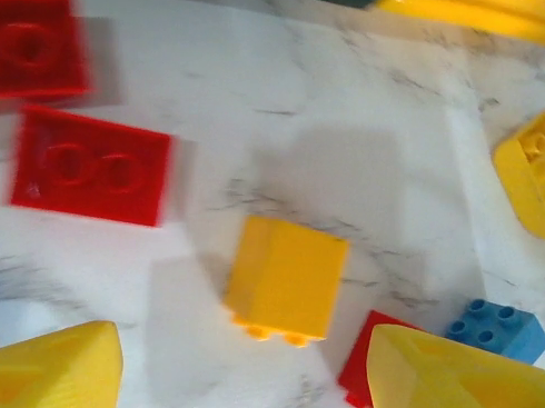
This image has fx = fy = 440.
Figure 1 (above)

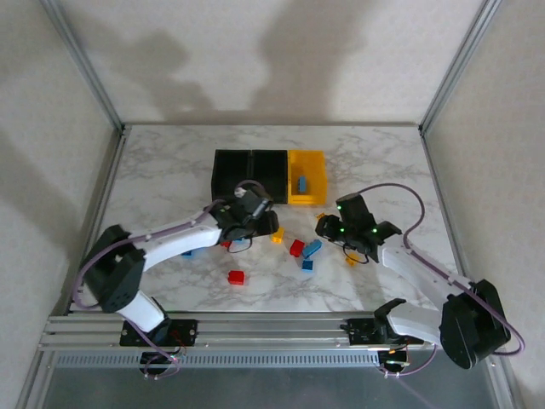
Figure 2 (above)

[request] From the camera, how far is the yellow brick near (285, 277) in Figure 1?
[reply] 0.154 m
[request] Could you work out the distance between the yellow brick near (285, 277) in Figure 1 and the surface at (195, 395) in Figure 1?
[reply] 0.066 m
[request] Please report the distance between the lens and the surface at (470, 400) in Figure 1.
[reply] 0.064 m
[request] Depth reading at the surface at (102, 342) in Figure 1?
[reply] 0.081 m
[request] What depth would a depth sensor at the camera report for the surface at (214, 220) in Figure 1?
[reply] 0.175 m
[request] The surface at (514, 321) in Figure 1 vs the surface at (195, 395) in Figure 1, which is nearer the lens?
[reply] The surface at (195, 395) in Figure 1
